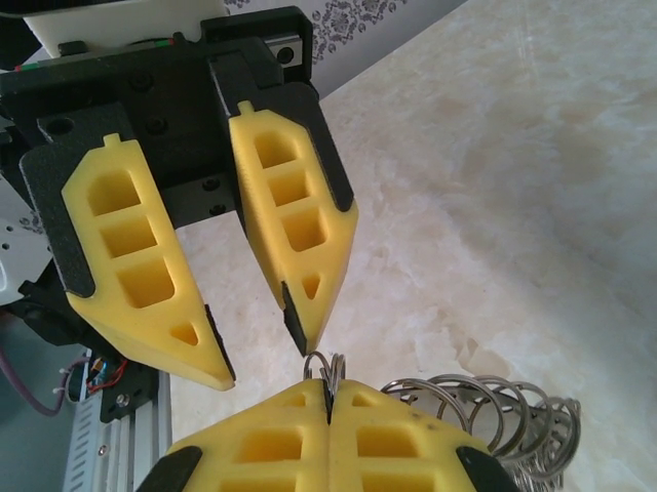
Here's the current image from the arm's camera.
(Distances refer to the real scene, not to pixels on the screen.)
<question>Any idea how far point x=625, y=442 is from point x=99, y=205? Round it.</question>
<answer>About 0.29m</answer>
<question>Next, the distance between point x=274, y=323 and point x=548, y=290. Round it.</question>
<answer>About 0.25m</answer>
<question>Depth to point x=221, y=220, please. Round it.</question>
<answer>About 0.58m</answer>
<question>I'd like the distance from the camera to point x=274, y=323. Round it.</question>
<answer>About 0.41m</answer>
<question>Along the viewing direction, how far away is point x=638, y=241? Round it.</question>
<answer>About 0.29m</answer>
<question>depth of point x=625, y=442
Round it.</question>
<answer>About 0.23m</answer>
<question>Assess if point x=404, y=186 is at a larger distance from the camera than point x=548, y=290.</question>
<answer>Yes</answer>
